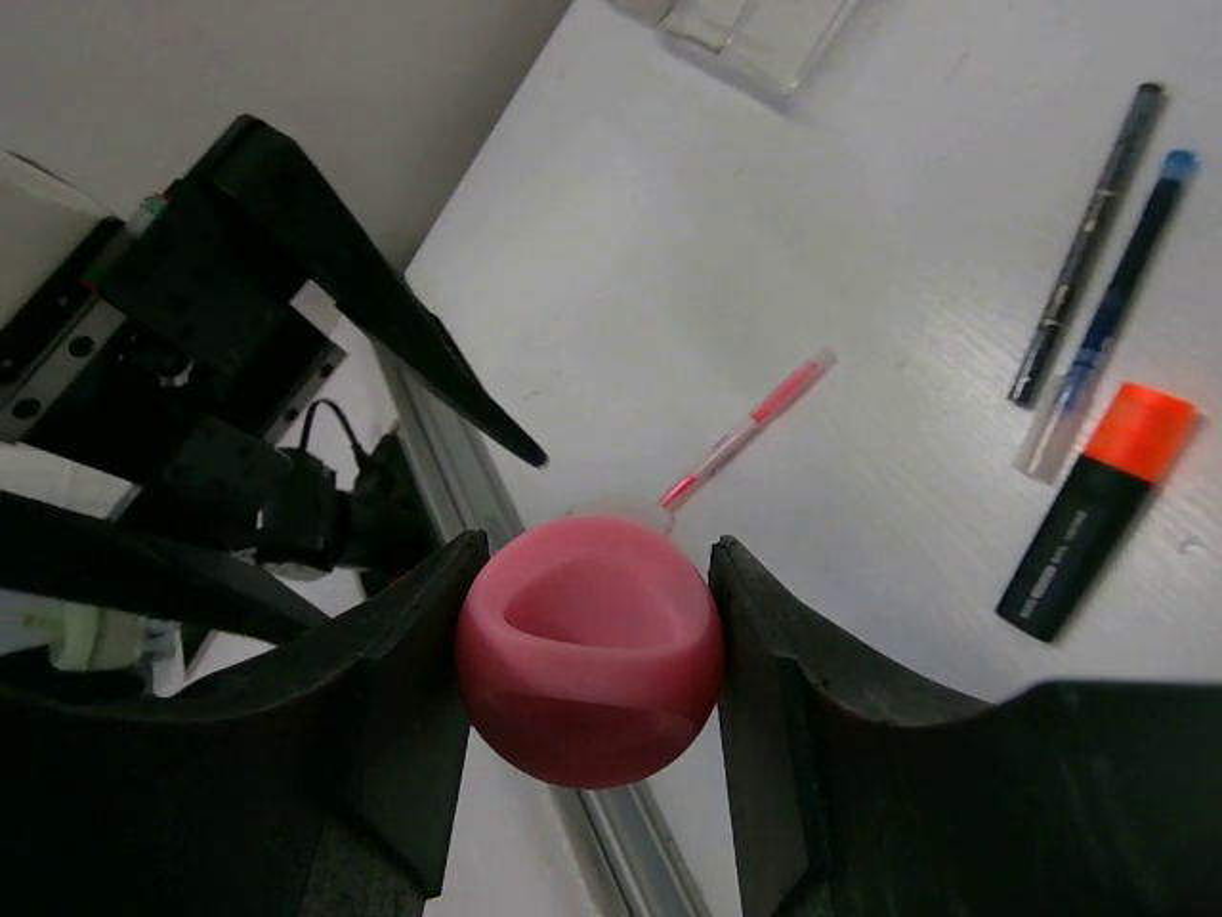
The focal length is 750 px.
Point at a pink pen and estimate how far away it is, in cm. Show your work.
Position in the image: (812, 371)
Edge pixels: (663, 507), (832, 352)
Apparent size = sqrt((832 - 663)**2 + (507 - 352)**2) = 229 px
Actual size ~ 13.1 cm
Distance = focal length * actual size / apparent size = 750 * 13.1 / 229 = 42.9 cm
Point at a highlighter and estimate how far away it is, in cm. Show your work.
Position in the image: (1138, 440)
Edge pixels: (1024, 629), (1165, 395)
Apparent size = sqrt((1165 - 1024)**2 + (629 - 395)**2) = 273 px
Actual size ~ 10.3 cm
Distance = focal length * actual size / apparent size = 750 * 10.3 / 273 = 28.3 cm
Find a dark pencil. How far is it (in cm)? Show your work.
Position in the image: (1148, 104)
Edge pixels: (1018, 404), (1156, 85)
Apparent size = sqrt((1156 - 1018)**2 + (404 - 85)**2) = 348 px
Actual size ~ 14.2 cm
Distance = focal length * actual size / apparent size = 750 * 14.2 / 348 = 30.6 cm
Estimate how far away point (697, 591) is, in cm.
12.1
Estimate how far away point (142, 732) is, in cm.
4.3
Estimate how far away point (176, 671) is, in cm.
91.8
